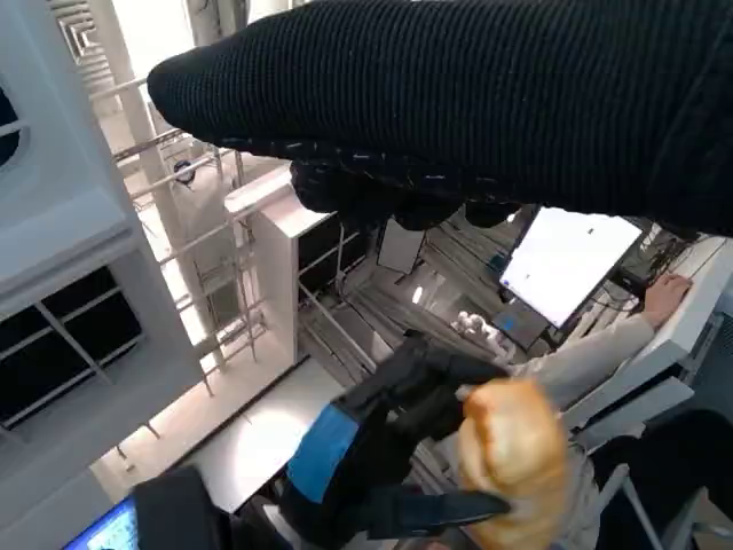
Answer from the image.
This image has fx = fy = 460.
Query: how far away is point (528, 441) from the camera in this shot
Answer in cm. Reply in plain English.
Result: About 19.6 centimetres from the camera.
Query: Can you tell how much farther the camera is from point (519, 525) than from point (515, 119)? Answer in cm. Reply in plain English.
Result: Roughly 13.1 centimetres farther from the camera.
Query: what depth is point (406, 446) at
Answer in cm. Reply in plain English.
Result: Roughly 24.6 centimetres from the viewpoint.
Query: Find the depth of point (394, 508). Answer in cm. Reply in plain English.
Result: That's 21.8 centimetres.
Query: Can you tell me whether point (364, 513) or point (409, 65) is closer to the camera? Reply in plain English.
Result: point (409, 65)
Query: Point (528, 441) from point (394, 508), distance? Answer in cm. Reply in plain English.
Result: It comes to 7.2 centimetres.
